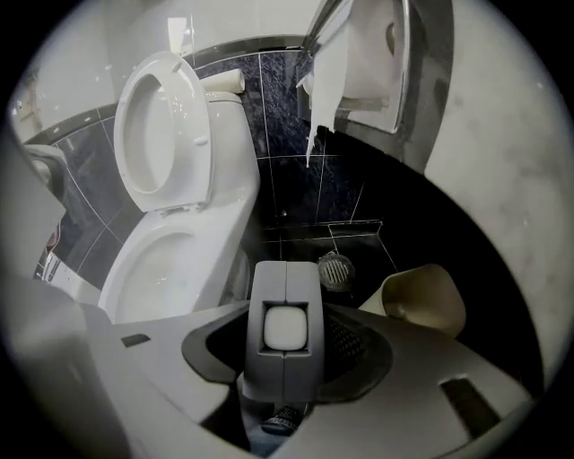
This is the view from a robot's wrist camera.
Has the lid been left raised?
Yes, it's up.
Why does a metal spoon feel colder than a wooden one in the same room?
Metal conducts heat away from your hand faster than wood does.
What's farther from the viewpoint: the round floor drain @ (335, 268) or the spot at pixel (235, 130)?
the round floor drain @ (335, 268)
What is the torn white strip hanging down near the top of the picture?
Toilet paper
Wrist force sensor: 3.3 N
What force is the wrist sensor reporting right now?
3.3 N
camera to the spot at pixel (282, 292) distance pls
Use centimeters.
around 7.5 cm
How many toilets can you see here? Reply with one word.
One
